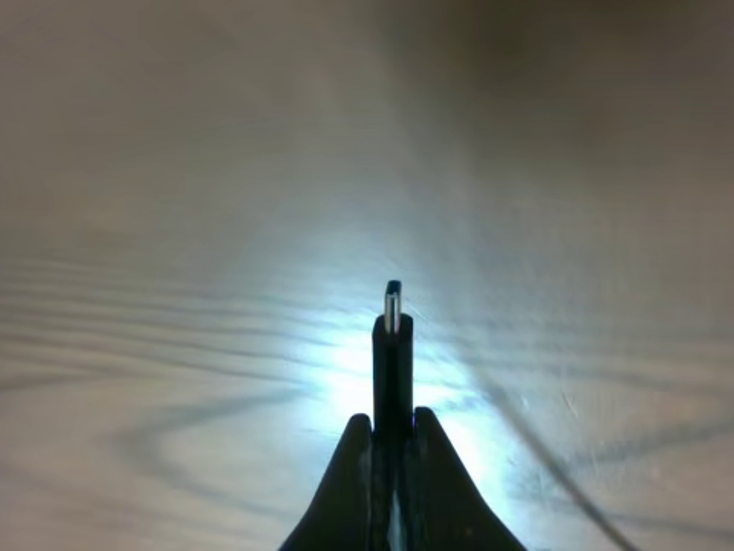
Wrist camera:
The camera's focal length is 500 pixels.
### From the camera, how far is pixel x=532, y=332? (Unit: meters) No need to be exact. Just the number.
0.20

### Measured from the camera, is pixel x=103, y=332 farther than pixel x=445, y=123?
Yep

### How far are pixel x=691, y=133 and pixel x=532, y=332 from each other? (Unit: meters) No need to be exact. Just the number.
0.09

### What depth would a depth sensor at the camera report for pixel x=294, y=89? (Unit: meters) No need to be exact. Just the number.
0.20

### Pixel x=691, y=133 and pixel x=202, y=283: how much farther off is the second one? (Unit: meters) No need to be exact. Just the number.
0.05

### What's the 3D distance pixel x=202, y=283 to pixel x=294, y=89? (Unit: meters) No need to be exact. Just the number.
0.09

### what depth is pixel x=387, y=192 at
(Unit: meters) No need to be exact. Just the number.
0.20

